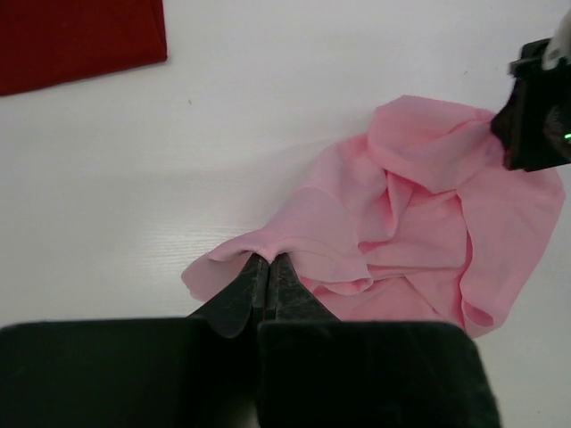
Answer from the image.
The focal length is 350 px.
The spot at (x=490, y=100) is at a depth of 458 mm.
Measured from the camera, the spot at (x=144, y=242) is 401 mm away.
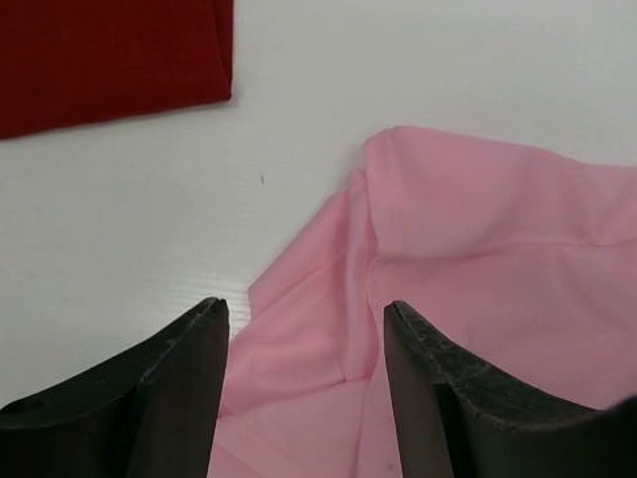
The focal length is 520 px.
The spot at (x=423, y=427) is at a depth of 89 mm.
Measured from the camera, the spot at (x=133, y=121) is 375 mm away.
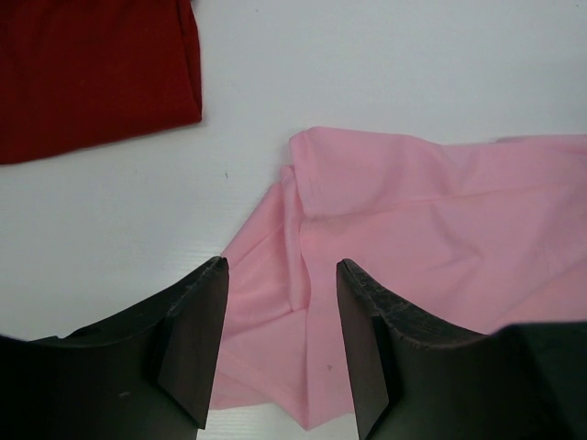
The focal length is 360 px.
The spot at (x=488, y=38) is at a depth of 374 mm.
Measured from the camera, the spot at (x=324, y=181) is 347 mm away.
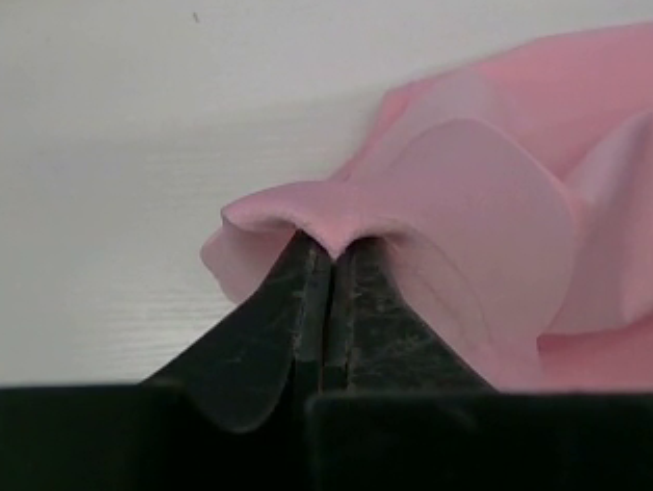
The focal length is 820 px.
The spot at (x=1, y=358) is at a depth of 413 mm.
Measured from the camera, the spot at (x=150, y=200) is 420 mm away.
